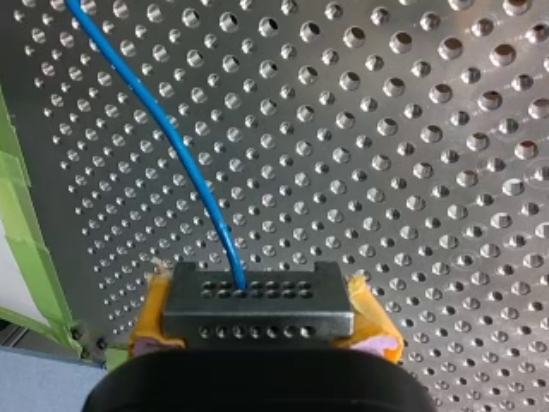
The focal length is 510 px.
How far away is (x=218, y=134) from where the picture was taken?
11.36 inches

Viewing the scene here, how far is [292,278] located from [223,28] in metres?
0.166

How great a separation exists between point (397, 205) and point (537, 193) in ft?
0.210

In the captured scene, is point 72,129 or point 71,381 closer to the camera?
point 72,129

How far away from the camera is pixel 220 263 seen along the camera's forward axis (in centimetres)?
35.3

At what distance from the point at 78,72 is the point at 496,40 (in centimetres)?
22.3

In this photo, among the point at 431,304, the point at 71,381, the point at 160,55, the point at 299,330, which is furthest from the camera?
the point at 71,381

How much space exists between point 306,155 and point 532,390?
0.658ft

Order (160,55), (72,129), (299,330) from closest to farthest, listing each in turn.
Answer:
(299,330), (160,55), (72,129)

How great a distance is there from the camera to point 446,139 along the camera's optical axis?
0.244 metres

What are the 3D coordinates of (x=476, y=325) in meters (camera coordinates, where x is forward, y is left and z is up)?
(0.304, -0.116, -0.069)

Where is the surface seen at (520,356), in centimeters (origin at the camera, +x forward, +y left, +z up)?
(30.6, -14.2, -8.7)

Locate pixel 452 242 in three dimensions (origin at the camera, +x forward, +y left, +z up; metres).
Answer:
(0.278, -0.093, -0.020)

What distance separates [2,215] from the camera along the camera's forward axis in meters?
0.417

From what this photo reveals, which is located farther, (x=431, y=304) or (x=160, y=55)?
(x=431, y=304)

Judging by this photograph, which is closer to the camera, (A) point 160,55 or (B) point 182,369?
(B) point 182,369

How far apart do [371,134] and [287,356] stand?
190 millimetres

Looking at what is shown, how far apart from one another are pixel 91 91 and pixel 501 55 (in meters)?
0.219

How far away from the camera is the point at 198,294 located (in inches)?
4.59

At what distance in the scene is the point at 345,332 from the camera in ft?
0.364

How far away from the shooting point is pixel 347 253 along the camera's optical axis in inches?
12.07

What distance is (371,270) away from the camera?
0.308m

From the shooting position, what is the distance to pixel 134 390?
75mm
